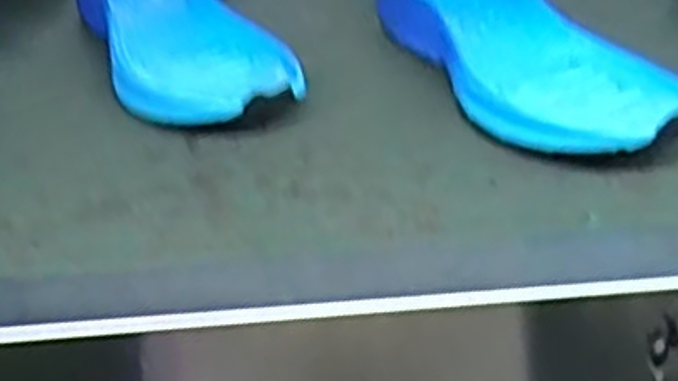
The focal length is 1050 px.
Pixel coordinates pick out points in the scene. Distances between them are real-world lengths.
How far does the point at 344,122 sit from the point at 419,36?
0.277 ft

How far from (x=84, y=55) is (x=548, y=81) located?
27.9 cm

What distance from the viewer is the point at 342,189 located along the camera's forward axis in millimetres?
529

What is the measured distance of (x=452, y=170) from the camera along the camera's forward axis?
543mm

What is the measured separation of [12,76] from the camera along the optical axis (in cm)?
63.3

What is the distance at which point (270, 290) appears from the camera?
44.7 cm

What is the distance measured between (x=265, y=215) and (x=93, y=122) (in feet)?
0.44

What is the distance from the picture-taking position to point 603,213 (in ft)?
1.68

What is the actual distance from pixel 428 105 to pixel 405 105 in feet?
0.04

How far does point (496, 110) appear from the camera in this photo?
21.99 inches

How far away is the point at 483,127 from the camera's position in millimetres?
565

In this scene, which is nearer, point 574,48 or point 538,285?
point 538,285

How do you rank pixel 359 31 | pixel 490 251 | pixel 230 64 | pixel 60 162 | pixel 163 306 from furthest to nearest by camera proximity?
pixel 359 31, pixel 230 64, pixel 60 162, pixel 490 251, pixel 163 306

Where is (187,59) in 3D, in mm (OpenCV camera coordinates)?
(-88, -77, 612)

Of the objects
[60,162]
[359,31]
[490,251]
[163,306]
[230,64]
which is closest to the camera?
[163,306]

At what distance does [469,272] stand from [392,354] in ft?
1.34

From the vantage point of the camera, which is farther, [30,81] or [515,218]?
[30,81]

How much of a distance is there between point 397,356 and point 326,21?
30.6 cm

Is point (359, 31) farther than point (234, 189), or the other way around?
point (359, 31)

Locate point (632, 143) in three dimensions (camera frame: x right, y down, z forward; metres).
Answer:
(0.138, -0.022, 0.518)

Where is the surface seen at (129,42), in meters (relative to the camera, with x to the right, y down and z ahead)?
(-0.125, -0.089, 0.621)

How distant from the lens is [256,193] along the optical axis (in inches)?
20.60

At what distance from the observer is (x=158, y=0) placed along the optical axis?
2.121 feet
